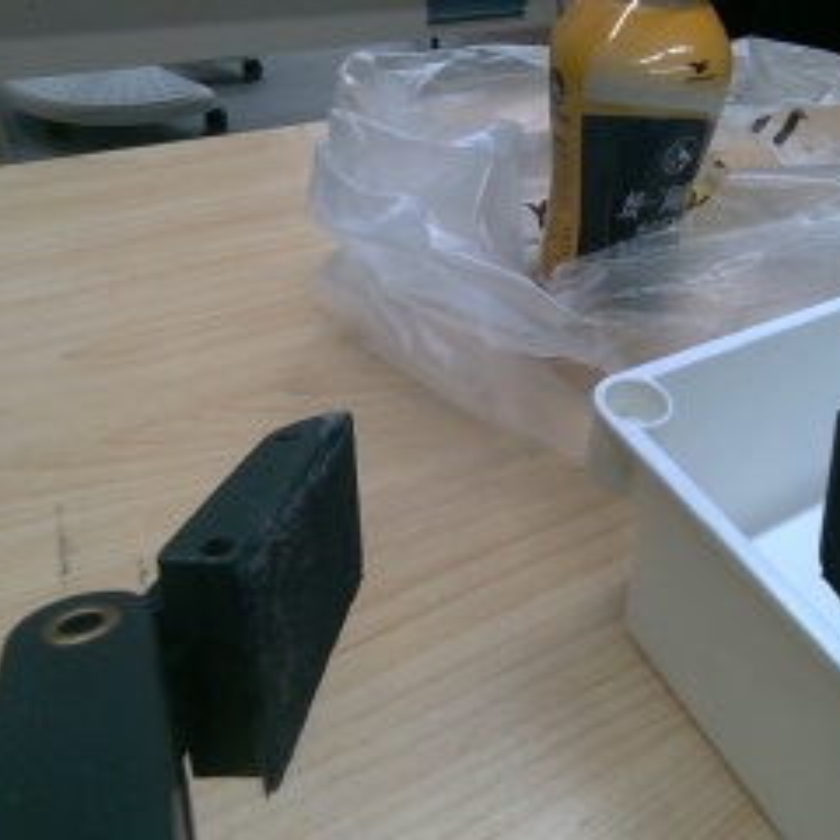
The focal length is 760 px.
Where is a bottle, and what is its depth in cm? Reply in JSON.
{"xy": [631, 134], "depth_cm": 23.3}
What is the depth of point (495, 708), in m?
0.205
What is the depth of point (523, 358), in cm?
25.6
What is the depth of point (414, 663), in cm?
21.3
